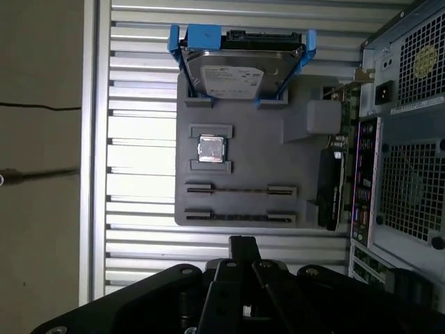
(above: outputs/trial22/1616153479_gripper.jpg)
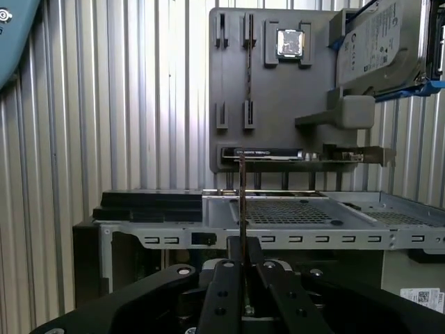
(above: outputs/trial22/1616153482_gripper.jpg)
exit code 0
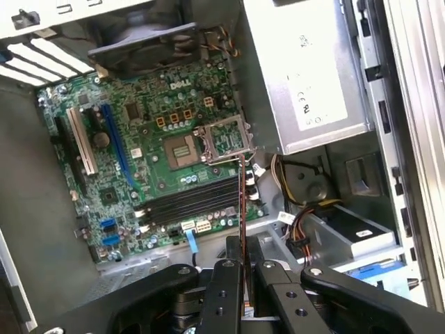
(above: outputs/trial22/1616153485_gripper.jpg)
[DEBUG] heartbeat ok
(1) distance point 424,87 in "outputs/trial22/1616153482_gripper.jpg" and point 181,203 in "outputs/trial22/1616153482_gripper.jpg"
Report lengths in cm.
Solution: 22.8 cm
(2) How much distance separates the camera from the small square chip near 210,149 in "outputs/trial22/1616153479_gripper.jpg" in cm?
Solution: 35.7 cm
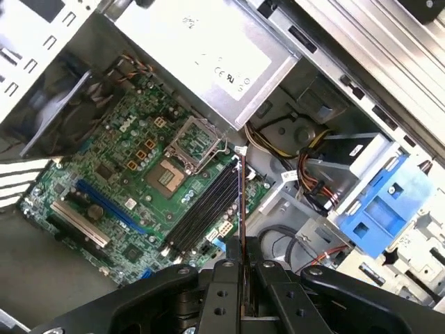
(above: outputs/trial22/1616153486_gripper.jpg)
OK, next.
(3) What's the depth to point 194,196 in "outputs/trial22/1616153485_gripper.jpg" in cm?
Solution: 36.8 cm
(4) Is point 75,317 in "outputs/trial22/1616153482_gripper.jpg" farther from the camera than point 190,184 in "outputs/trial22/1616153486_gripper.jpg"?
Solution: no
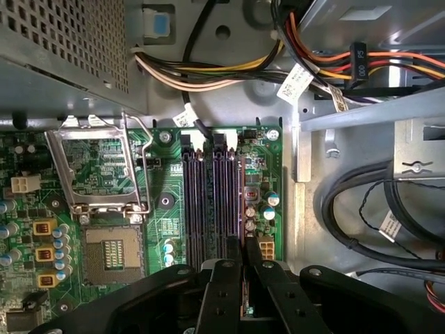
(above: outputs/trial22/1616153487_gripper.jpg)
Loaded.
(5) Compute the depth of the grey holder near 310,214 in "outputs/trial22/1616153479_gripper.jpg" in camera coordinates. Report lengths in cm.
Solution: 35.6 cm
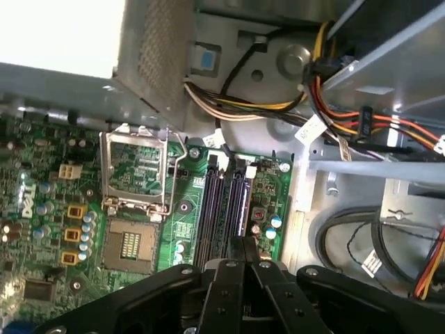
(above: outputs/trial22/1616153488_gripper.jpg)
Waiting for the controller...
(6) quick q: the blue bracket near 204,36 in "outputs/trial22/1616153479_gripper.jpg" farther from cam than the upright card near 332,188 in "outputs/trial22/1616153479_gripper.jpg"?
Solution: no
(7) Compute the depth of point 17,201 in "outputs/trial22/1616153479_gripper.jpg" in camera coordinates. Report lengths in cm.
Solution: 118.4 cm
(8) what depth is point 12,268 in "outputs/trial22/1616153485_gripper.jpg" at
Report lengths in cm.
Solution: 21.8 cm
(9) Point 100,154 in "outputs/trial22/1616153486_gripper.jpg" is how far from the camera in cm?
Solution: 36.2 cm
